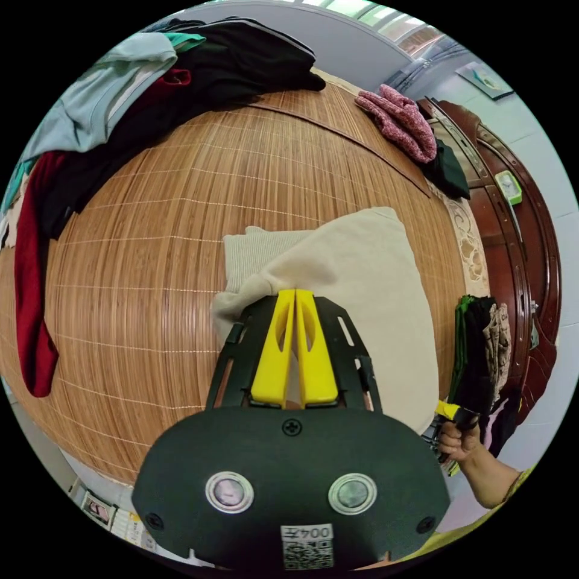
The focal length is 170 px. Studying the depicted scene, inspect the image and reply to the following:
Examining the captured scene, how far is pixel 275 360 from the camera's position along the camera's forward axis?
75 millimetres

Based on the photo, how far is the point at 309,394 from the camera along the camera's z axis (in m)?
0.06

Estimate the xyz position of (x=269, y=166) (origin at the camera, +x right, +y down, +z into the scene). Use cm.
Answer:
(-3.8, -22.6, 24.6)

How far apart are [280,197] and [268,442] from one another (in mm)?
288

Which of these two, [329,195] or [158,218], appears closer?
[158,218]

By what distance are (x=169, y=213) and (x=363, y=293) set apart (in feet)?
0.94

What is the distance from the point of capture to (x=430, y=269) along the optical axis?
38.9 cm

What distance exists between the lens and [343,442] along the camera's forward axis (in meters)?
0.04

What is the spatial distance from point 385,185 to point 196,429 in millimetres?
541

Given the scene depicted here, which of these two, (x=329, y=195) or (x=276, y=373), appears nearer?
(x=276, y=373)

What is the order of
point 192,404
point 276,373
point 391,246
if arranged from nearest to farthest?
point 276,373 → point 192,404 → point 391,246

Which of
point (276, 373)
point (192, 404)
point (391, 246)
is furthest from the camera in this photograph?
point (391, 246)

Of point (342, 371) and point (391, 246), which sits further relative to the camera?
point (391, 246)

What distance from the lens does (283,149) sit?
0.26 m

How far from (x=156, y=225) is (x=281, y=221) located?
7.19 inches

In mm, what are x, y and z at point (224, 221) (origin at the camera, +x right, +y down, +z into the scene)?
(-92, -102, 212)

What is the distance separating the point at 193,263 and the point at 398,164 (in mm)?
693

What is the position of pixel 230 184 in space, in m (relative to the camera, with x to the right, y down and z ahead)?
(-0.093, -0.170, 0.219)

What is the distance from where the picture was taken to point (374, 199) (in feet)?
1.07

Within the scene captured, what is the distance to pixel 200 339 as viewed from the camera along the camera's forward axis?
18.5 cm

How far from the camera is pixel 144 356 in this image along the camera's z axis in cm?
15.4

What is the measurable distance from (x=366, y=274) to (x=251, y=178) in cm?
23.0

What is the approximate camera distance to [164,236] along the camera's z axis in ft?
0.59
